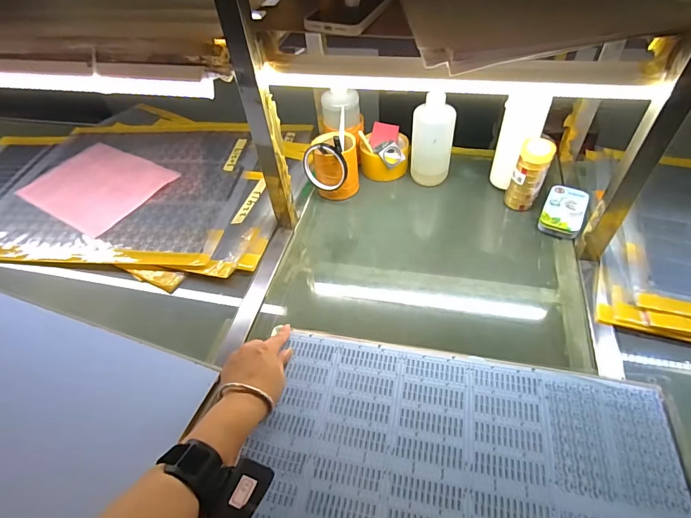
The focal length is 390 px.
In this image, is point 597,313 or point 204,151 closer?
point 597,313

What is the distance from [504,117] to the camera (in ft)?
2.175

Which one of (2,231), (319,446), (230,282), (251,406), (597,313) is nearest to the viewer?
(251,406)

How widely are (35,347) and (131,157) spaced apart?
41.9 cm

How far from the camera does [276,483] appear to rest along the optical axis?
1.423 feet

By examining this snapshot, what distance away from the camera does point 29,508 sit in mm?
684

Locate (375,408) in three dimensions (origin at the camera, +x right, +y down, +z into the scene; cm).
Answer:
(3.7, 18.7, 48.8)

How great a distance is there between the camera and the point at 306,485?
0.435 metres

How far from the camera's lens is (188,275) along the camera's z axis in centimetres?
64.1

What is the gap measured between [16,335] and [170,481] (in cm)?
55.2

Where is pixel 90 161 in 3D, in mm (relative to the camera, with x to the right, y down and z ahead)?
(-560, -216, 862)

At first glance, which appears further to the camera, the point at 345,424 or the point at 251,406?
the point at 345,424

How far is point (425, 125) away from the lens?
2.224 feet

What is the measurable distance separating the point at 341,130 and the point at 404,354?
0.420 meters

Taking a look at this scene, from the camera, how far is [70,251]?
2.270ft

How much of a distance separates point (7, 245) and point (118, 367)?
1.000 feet

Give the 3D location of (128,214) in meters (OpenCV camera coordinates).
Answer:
(-0.408, -0.084, 0.738)

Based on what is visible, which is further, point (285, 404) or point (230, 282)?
point (230, 282)

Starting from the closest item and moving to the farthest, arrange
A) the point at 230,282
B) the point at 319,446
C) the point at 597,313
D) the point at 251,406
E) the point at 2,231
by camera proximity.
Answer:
the point at 251,406 < the point at 319,446 < the point at 597,313 < the point at 230,282 < the point at 2,231

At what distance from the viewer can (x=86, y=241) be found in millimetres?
695

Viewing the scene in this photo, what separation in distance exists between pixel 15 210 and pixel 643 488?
107.8 cm

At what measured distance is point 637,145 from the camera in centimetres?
47.6

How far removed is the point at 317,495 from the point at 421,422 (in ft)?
0.473
